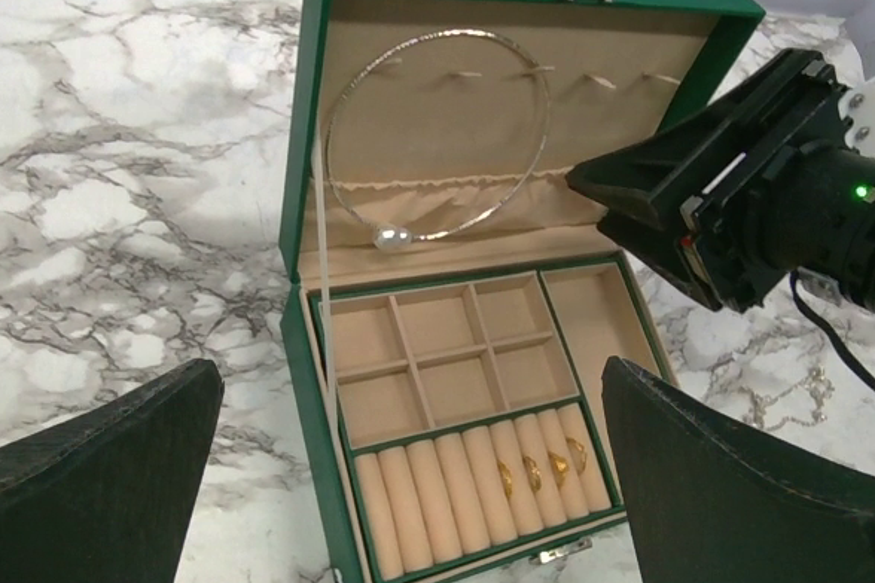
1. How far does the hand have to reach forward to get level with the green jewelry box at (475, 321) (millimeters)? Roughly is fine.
157 millimetres
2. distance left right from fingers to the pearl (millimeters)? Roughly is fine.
left: 18 millimetres
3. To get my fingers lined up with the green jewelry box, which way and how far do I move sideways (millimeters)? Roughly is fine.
right: 30 millimetres
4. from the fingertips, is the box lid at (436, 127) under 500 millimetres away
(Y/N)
Y
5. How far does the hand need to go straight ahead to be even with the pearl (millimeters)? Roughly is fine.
178 millimetres
